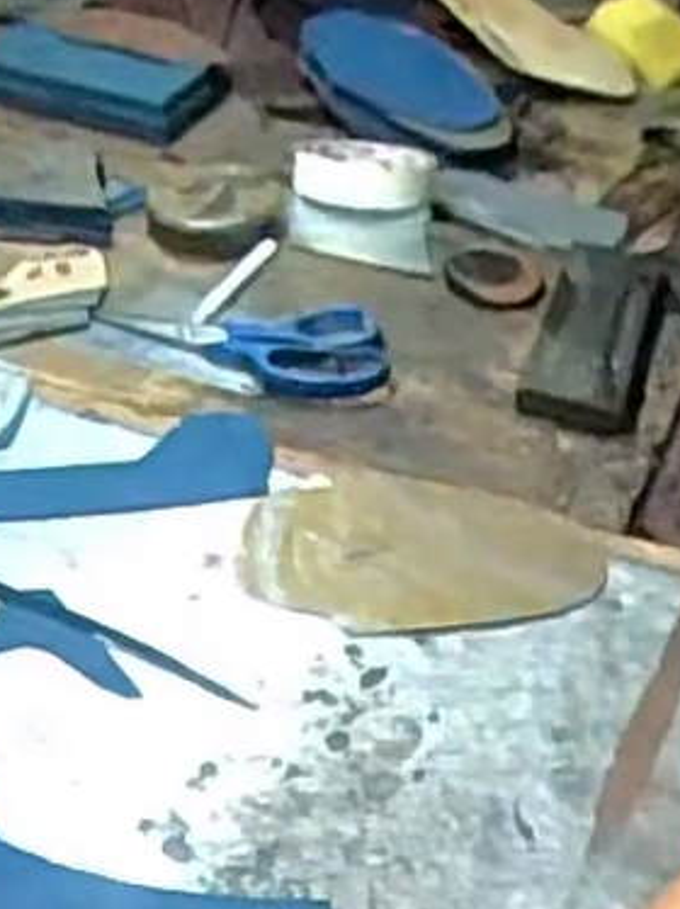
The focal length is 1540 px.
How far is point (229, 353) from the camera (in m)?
0.78
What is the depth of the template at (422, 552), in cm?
62.9
